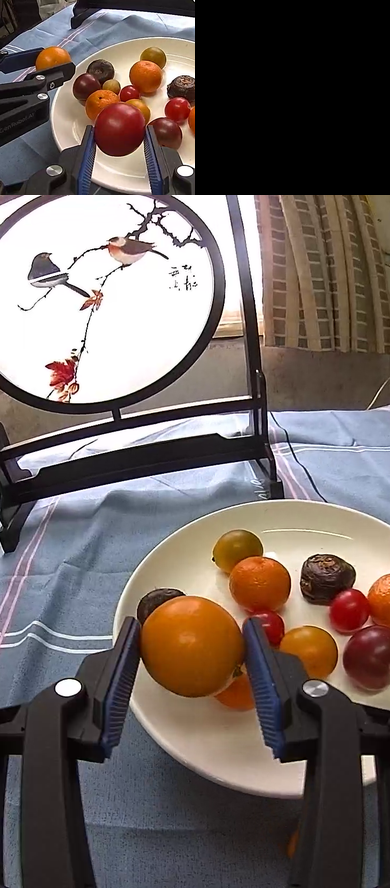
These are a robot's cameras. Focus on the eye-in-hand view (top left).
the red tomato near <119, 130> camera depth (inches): 4.2
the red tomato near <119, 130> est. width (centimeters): 2.8
